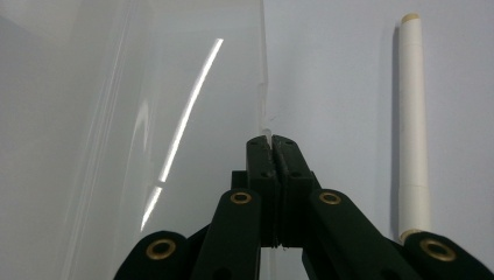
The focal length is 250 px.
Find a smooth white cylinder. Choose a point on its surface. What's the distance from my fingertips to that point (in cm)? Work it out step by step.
Where the fingertips would meet: at (268, 156), depth ≈ 11.4 cm
Smooth white cylinder: at (414, 202), depth ≈ 12.9 cm
Ahead = object depth - fingertip depth = 12.9 - 11.4 = 1.5 cm
Right of the fingertips ≈ 7.6 cm
Down from the fingertips ≈ 2.4 cm
Straight-line distance = √(ahead² + right² + down²) = √(1.5² + 7.6² + 2.4²) = 8.1 cm
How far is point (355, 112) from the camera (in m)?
0.153
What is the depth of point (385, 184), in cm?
13.4
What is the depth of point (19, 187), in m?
0.157
